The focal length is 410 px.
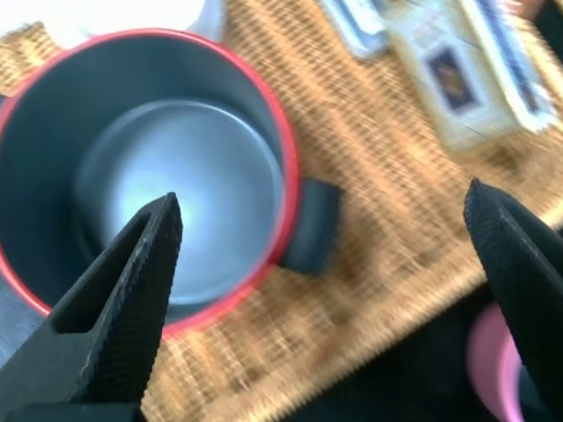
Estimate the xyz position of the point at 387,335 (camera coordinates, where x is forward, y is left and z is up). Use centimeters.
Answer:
(18.0, -4.8, -5.6)

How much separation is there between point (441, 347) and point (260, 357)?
10.7cm

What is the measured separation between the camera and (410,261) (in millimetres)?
237

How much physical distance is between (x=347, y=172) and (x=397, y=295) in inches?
3.07

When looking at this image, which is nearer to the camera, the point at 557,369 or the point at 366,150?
the point at 557,369

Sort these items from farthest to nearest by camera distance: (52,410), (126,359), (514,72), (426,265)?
(426,265), (514,72), (126,359), (52,410)

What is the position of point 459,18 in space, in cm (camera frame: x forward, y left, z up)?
(19.5, -8.7, 9.4)

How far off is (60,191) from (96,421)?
19.3cm

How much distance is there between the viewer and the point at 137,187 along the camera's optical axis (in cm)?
24.3

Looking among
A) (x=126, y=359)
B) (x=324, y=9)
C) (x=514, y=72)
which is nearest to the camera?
(x=126, y=359)

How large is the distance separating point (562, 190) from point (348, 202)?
0.108 meters

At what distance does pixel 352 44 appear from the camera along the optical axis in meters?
0.252

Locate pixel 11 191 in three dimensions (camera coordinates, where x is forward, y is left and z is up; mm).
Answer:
(200, 132, 10)

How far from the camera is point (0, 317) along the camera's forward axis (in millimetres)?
200

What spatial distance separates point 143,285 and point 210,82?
0.153 meters

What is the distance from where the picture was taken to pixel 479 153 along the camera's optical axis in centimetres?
24.4

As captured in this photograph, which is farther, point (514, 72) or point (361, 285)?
point (361, 285)

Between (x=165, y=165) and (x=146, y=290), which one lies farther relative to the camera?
(x=165, y=165)

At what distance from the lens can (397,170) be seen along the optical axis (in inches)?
9.65

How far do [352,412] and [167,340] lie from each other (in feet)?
0.382

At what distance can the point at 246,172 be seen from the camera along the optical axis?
0.235 metres

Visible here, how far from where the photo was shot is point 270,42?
0.260 meters

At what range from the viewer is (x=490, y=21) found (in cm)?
18.9
